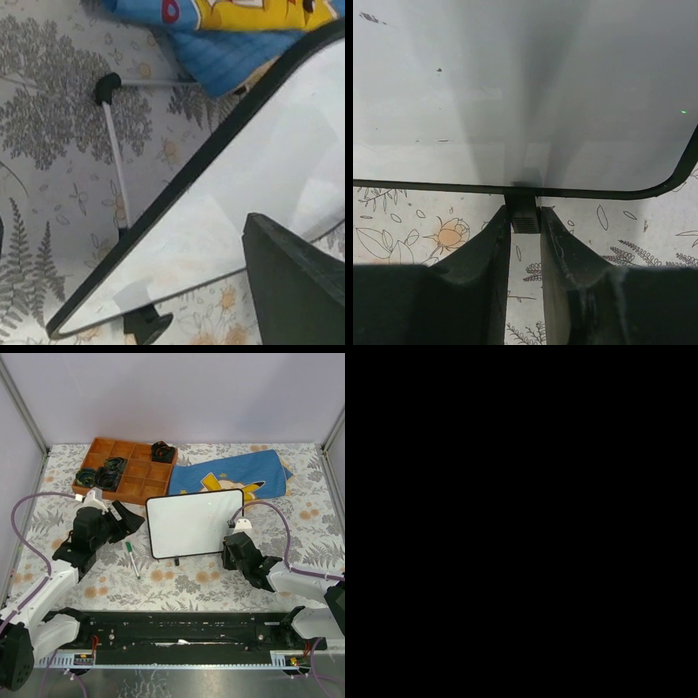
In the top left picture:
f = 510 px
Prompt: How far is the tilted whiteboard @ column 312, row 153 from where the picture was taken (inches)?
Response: 9.1 inches

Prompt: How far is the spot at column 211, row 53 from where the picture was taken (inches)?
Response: 14.6 inches

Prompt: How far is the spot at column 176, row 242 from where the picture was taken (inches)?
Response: 9.3 inches

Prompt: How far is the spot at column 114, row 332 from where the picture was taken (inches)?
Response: 13.0 inches

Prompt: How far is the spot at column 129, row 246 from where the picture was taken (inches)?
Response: 8.3 inches

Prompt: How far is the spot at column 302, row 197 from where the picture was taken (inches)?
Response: 11.4 inches

